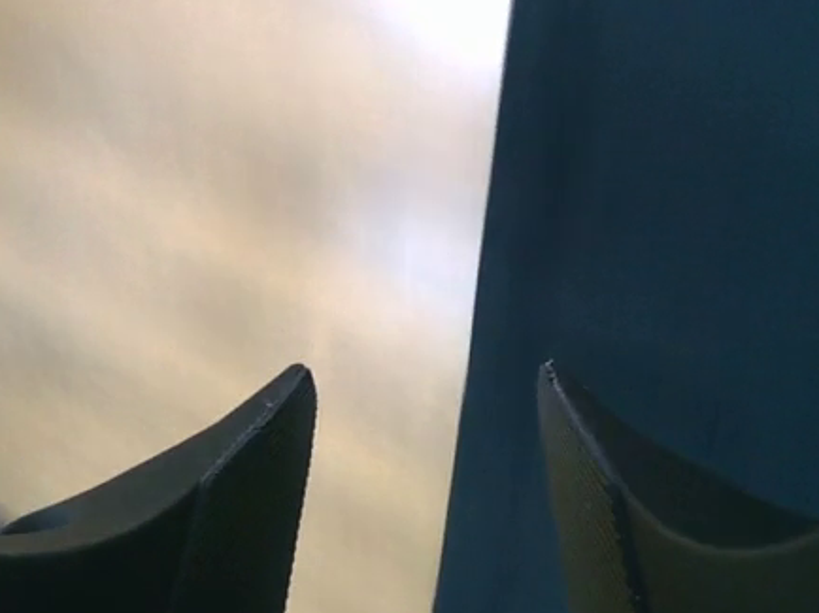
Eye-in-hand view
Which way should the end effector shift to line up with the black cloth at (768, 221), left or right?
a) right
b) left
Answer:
a
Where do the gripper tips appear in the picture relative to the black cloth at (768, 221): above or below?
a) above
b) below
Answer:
b
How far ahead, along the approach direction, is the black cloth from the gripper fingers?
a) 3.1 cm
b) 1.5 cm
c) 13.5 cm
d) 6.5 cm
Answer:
d
